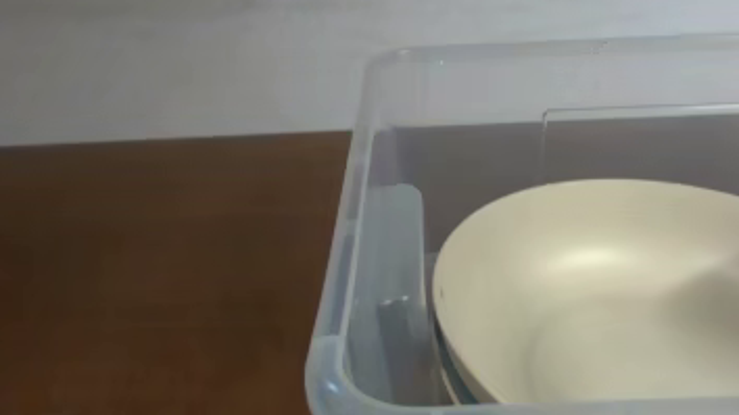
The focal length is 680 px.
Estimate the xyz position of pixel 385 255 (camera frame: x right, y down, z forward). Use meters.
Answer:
(0.006, 0.018, 0.256)

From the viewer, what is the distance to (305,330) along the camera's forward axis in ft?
1.26

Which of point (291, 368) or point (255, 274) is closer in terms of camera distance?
point (291, 368)

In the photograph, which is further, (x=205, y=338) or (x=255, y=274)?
(x=255, y=274)

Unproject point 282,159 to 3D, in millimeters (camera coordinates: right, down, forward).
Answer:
(-73, -41, 585)

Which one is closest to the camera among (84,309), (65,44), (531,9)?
(84,309)

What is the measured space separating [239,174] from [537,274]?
0.31 m

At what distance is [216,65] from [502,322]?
407 mm

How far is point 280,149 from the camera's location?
1.992ft

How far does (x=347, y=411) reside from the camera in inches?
6.15

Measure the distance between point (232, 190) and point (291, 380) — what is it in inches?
8.94

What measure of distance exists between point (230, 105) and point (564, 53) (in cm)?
35.2

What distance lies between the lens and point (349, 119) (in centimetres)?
62.7

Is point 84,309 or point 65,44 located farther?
point 65,44

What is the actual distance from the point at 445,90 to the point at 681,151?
5.73 inches

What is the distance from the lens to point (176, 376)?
0.36 m

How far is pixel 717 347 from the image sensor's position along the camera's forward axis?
30.4cm

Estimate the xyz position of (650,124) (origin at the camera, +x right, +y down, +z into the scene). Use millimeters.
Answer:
(164, -49, 384)

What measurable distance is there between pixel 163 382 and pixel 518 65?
0.839 feet

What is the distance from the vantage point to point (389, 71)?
1.234 feet

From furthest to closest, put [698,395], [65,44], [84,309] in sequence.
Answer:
[65,44]
[84,309]
[698,395]

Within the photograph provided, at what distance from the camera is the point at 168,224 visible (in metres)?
0.51

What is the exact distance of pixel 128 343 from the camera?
15.38 inches
